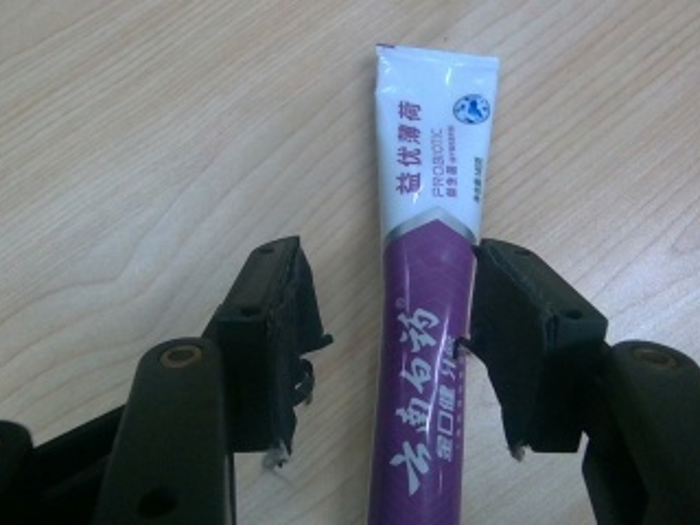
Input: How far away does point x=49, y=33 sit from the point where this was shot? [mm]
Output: 188 mm
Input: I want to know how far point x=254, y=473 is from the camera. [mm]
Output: 168 mm
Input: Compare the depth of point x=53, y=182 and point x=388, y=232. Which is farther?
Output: point x=53, y=182
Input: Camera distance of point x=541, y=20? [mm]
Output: 183 mm
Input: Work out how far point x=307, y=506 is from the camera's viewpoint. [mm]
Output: 166 mm
